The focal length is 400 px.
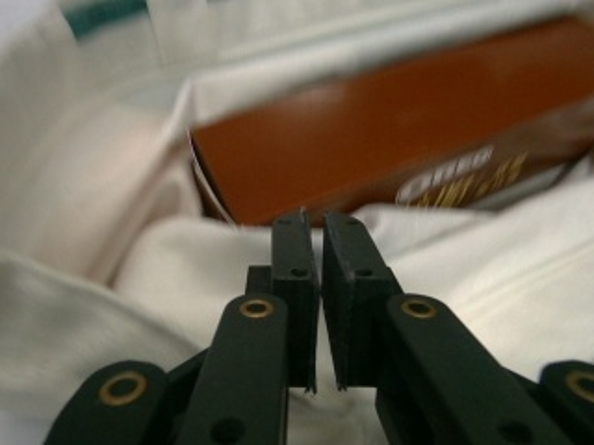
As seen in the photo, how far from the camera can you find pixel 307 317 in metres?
0.078

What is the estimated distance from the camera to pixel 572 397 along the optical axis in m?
0.057

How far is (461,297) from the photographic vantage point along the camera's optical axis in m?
0.135

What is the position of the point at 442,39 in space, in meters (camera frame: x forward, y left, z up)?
(0.177, -0.062, 0.079)

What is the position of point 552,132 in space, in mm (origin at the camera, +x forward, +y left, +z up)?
(166, -101, 36)

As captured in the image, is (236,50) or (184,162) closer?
(184,162)

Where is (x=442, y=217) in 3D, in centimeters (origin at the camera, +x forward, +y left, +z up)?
(14.8, -5.2, 0.2)

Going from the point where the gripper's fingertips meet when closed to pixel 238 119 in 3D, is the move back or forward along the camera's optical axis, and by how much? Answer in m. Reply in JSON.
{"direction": "forward", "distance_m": 0.026}

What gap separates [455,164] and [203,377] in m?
0.123

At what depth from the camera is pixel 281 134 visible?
5.40 inches

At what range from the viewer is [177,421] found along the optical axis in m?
0.060

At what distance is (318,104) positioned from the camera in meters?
0.146

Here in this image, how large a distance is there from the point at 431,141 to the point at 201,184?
7.8 centimetres

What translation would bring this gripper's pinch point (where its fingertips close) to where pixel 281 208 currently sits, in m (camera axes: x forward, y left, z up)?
(0.007, 0.008, 0.012)

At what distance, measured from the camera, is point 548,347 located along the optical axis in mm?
125

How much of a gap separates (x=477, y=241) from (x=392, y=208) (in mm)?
32

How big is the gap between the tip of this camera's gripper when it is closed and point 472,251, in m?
0.064

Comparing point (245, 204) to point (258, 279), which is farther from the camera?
point (245, 204)

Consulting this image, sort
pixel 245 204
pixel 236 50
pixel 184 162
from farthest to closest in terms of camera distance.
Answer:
pixel 236 50 > pixel 184 162 > pixel 245 204

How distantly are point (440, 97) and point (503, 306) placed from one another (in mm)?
77

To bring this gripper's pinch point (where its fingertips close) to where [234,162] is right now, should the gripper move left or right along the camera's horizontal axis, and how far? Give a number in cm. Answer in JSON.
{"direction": "left", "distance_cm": 2.3}

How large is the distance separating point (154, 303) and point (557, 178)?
0.628 ft

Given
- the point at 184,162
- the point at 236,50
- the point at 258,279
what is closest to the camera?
the point at 258,279

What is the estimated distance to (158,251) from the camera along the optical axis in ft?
0.411

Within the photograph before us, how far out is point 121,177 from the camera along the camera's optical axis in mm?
130

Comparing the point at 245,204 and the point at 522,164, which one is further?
the point at 522,164

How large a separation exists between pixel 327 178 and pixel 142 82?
0.248 ft
